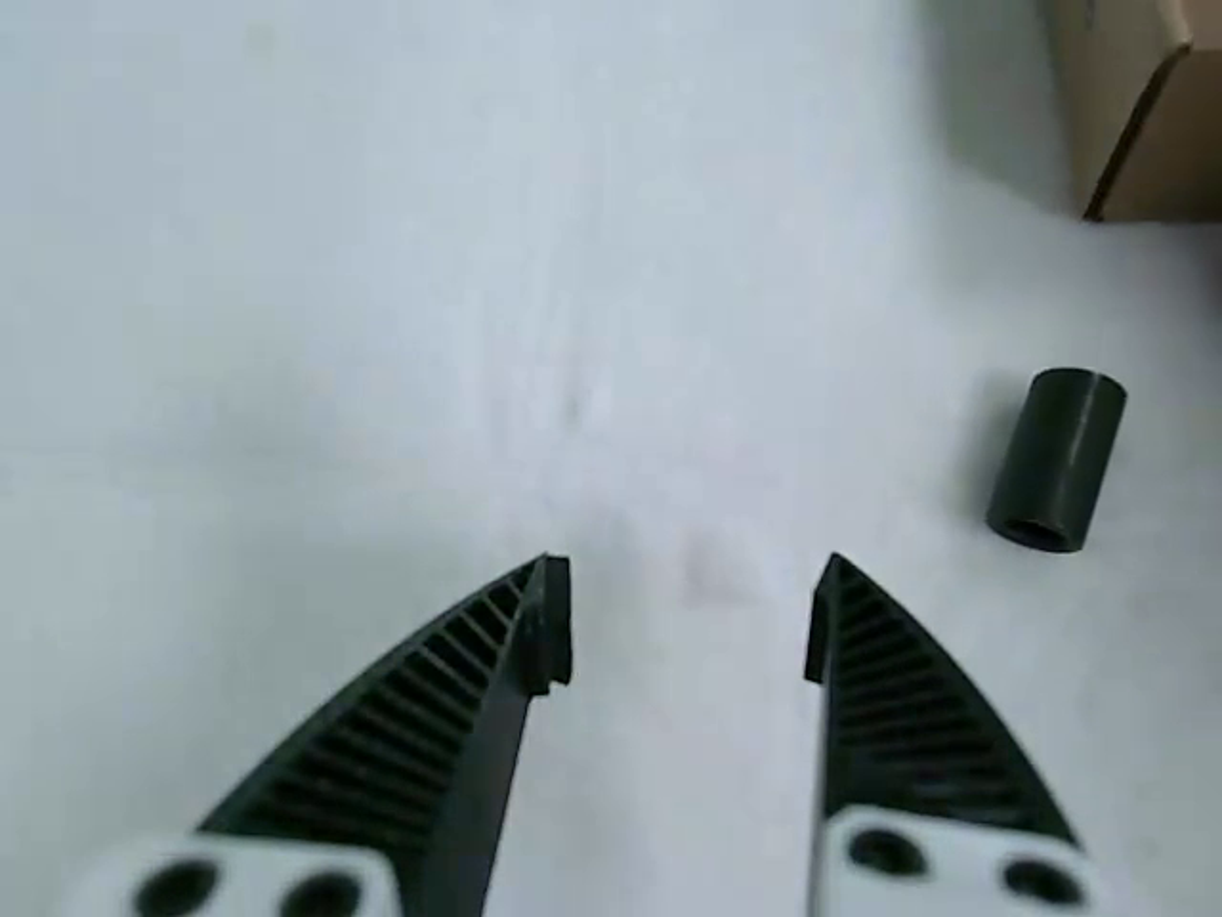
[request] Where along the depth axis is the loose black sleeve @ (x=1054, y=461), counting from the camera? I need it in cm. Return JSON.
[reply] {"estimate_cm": 16.4}
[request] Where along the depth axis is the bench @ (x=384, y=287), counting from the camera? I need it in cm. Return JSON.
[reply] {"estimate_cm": 22.9}
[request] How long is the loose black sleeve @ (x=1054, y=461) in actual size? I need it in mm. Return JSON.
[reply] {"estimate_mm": 36}
